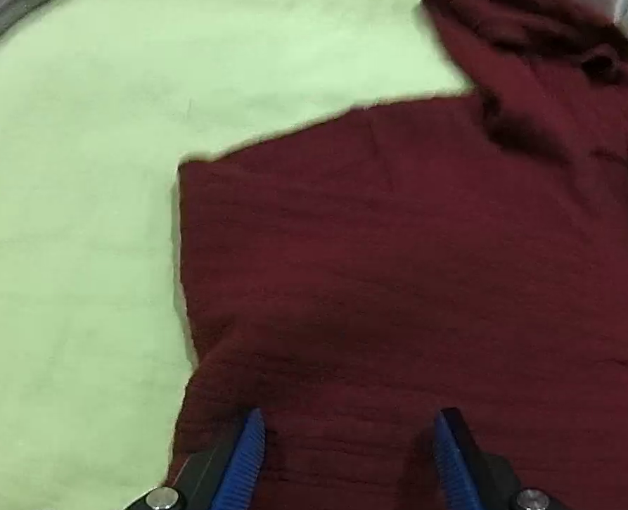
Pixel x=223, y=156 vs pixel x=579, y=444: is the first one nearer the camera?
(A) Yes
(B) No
(B) No
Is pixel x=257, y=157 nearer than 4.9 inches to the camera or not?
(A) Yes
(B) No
(B) No
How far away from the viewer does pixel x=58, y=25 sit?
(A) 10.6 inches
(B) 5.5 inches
(A) 10.6 inches
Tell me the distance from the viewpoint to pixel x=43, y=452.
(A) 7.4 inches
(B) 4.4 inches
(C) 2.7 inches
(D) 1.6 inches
(B) 4.4 inches
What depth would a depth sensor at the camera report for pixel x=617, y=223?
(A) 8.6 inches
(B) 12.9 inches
(A) 8.6 inches
